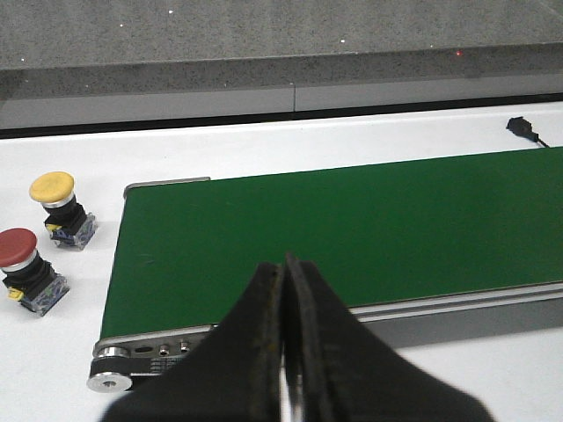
does pixel (x=329, y=257) sit closer to the lens than pixel (x=230, y=83) does
Answer:
Yes
does pixel (x=496, y=362) sit closer to the lens than pixel (x=435, y=143) does
Answer:
Yes
does pixel (x=401, y=187) sit closer to the lens than pixel (x=377, y=321) does
Answer:
No
What distance is pixel (x=38, y=120) from the camera at? Tell me briefly.
Answer:
About 57 cm from the camera.
Determine the distance from pixel (x=329, y=257) to pixel (x=435, y=143). Tell me briefly.
Answer:
Estimated: 29 cm.
